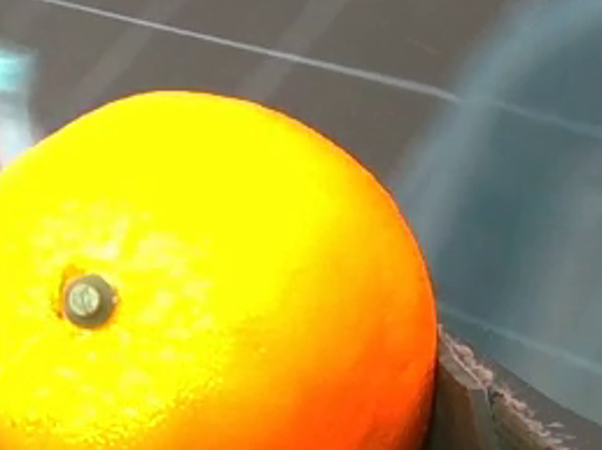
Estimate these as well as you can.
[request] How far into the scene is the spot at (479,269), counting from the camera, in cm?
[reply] Approximately 39.1cm
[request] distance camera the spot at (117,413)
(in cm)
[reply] Approximately 10.0cm
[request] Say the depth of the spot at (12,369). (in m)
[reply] Approximately 0.103m
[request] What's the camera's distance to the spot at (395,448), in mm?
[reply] Approximately 118mm
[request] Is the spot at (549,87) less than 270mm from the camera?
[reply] No
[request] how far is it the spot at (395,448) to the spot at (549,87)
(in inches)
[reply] Approximately 10.5in
